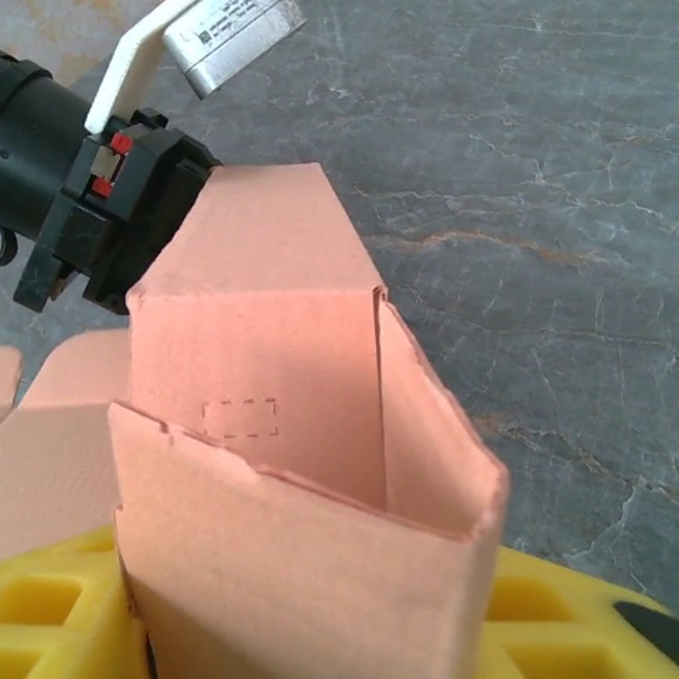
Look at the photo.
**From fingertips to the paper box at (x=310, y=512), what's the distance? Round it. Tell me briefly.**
The gap between the jaw tips and the paper box at (x=310, y=512) is about 5 centimeters.

